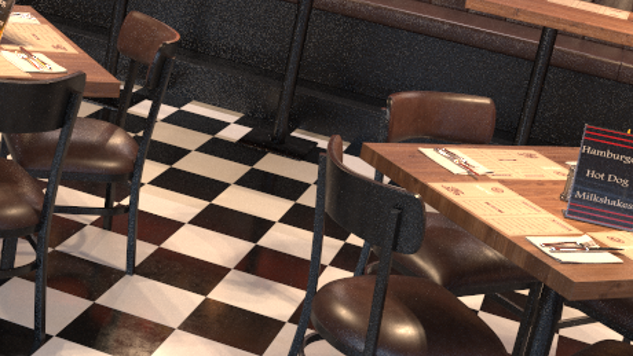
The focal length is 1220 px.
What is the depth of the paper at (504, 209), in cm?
335.7
